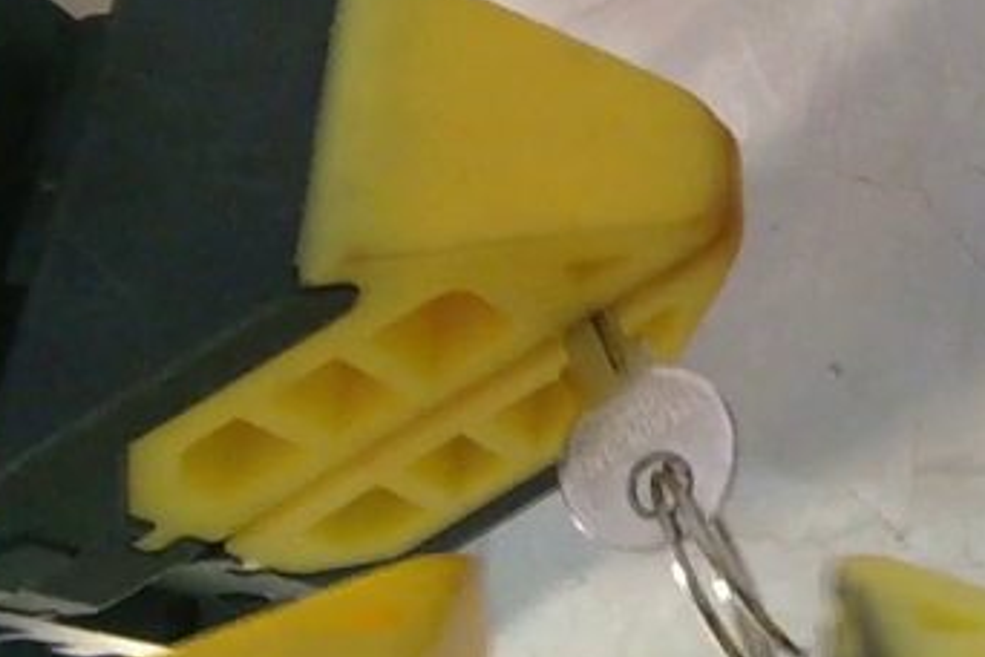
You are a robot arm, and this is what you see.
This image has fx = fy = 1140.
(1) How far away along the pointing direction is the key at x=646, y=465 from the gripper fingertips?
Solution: 11 mm
